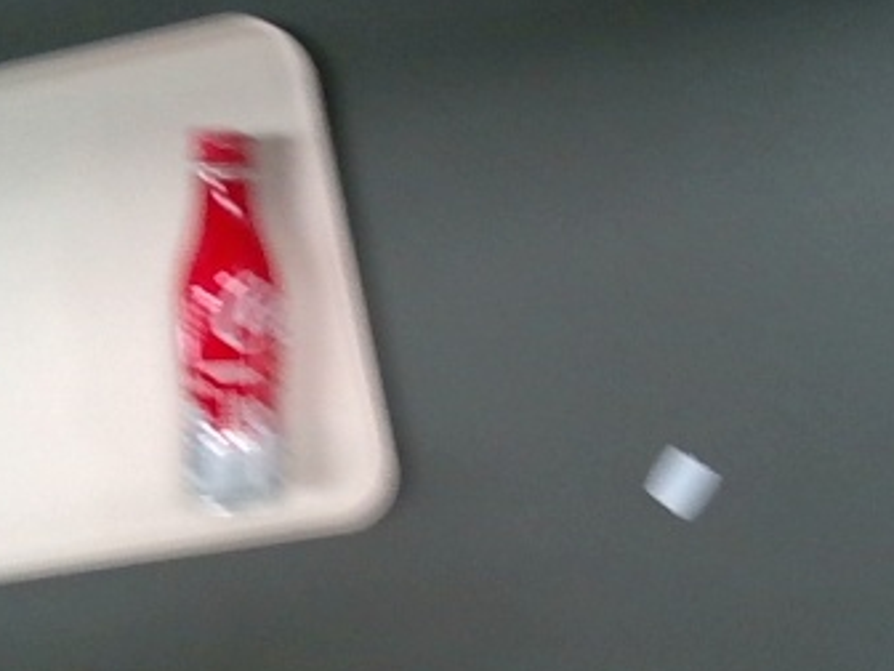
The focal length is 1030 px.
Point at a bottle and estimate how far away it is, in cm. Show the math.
Pixel: (230, 294)
Edges: (228, 131), (228, 509)
Size in the image = 509 − 131 = 378 px
Actual size ≈ 19.6 cm
Distance = focal length × actual size ÷ size in the image = 1030 × 19.6 ÷ 378 = 53.4 cm
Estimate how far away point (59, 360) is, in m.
0.561
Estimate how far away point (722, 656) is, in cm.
56.1
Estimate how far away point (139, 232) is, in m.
0.545
